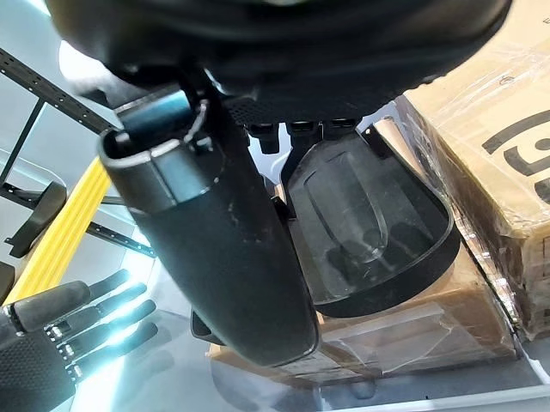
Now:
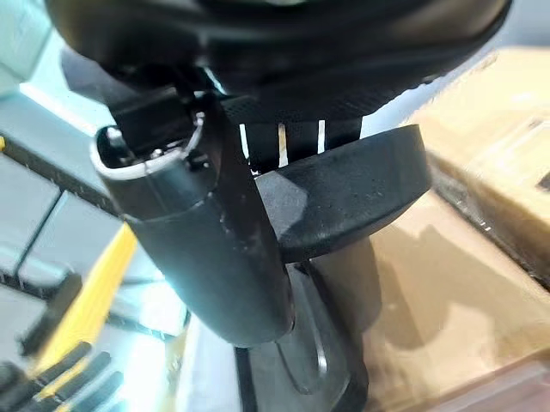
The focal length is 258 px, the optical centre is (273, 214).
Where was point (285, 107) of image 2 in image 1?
on the gripper
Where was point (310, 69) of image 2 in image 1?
on the gripper
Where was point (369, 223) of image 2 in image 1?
moved
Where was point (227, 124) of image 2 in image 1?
on the gripper
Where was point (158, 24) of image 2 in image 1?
on the gripper
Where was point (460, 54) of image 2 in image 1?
on the gripper
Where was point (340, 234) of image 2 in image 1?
moved
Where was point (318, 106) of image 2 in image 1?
on the gripper
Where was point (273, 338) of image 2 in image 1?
on the gripper
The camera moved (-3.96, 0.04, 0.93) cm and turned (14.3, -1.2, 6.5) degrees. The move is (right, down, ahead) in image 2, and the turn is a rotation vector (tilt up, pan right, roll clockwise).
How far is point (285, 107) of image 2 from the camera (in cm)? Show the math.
Match in image 1: it moves with the camera, so can't triangulate
Estimated depth ≈ 6.8 cm
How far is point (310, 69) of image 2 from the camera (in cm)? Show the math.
Match in image 1: it moves with the camera, so can't triangulate
Estimated depth ≈ 5.4 cm
